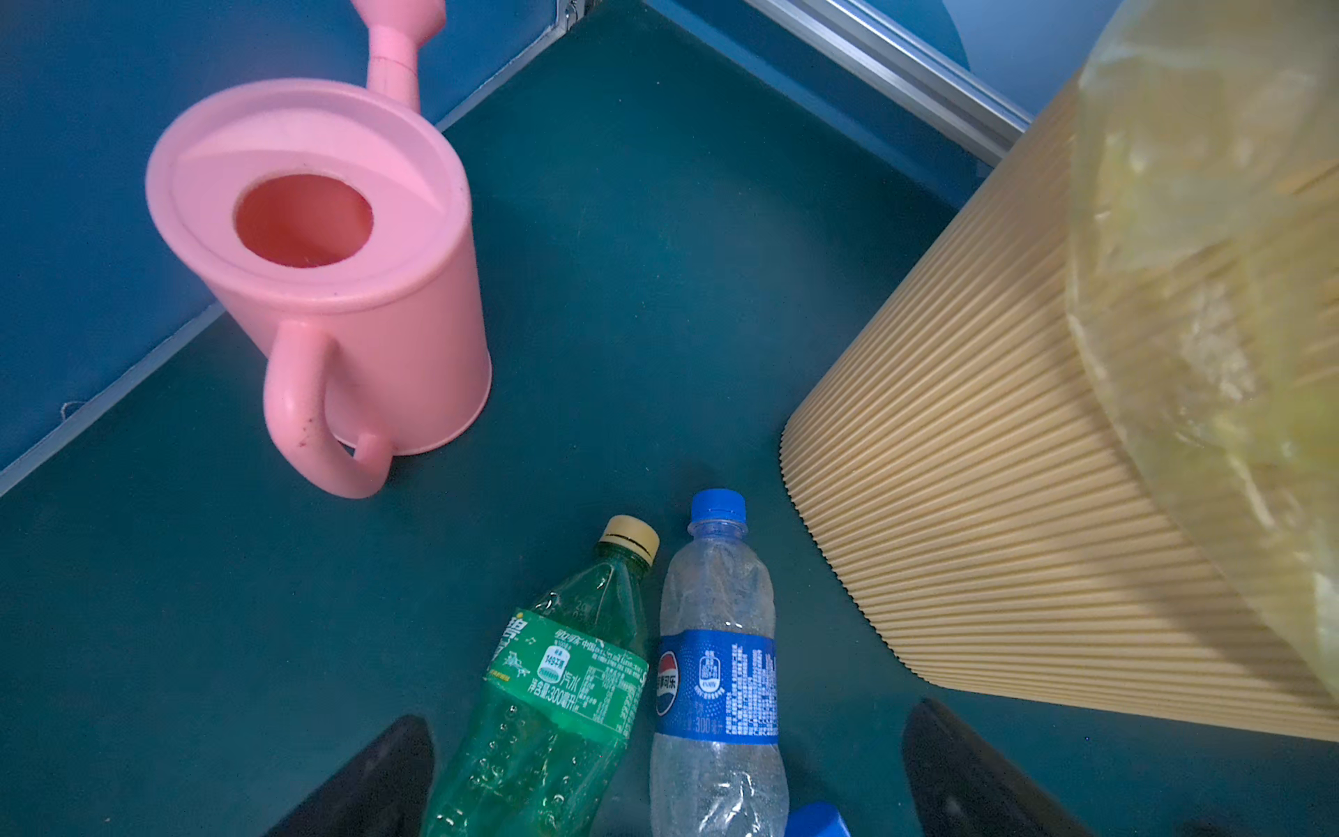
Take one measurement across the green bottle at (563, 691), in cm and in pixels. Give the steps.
Actual size ≈ 6.4 cm
Opposite edges: (492, 660), (632, 723)
Size in the image = √((632 − 492)² + (723 − 660)²) = 154 px
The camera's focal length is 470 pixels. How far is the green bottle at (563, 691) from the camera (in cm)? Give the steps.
Depth = focal length × actual size / size in the image = 470 × 6.4 / 154 = 19.5 cm
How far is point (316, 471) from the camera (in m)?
0.16
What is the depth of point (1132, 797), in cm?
29.7
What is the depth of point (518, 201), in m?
0.32
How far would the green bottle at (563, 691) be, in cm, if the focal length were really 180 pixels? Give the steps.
Depth = focal length × actual size / size in the image = 180 × 6.4 / 154 = 7.5 cm
